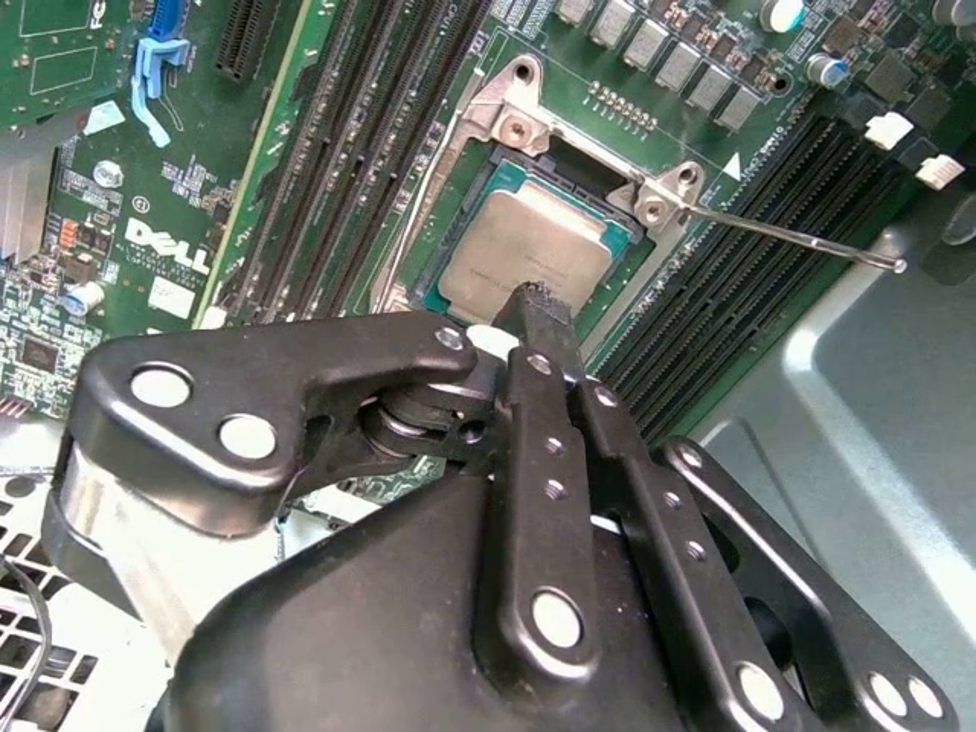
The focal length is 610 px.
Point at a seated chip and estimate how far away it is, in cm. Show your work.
Pixel: (529, 232)
Edge pixels: (465, 229), (589, 296)
Size in pixels = √((589 - 465)² + (296 - 229)²) = 141 px
Physical size ≈ 4.3 cm
Depth = focal length × physical size / size in pixels = 610 × 4.3 / 141 = 18.6 cm
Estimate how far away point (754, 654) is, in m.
0.073
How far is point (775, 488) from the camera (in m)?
0.184
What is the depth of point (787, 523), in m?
0.174
